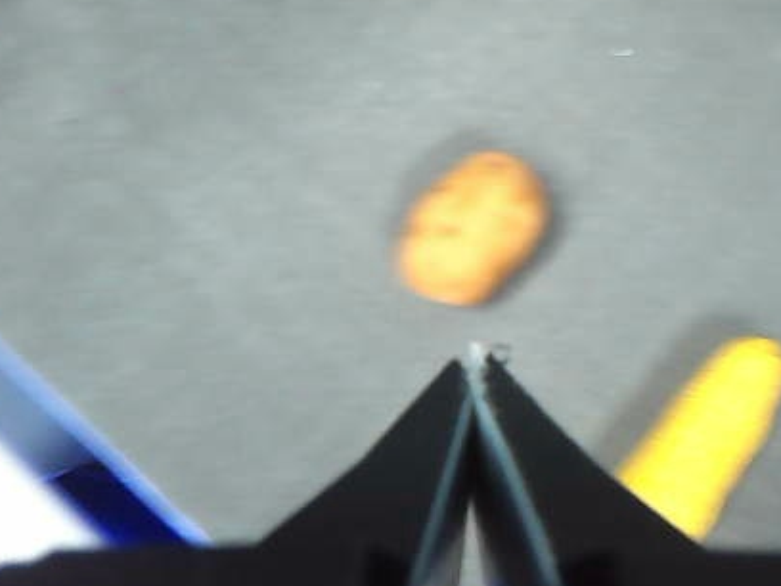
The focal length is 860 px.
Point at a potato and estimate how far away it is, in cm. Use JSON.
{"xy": [475, 225], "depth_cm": 44.4}
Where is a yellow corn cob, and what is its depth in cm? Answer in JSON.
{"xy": [705, 437], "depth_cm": 41.8}
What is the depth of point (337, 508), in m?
0.086
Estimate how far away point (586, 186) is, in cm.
51.4
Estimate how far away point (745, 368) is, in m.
0.437
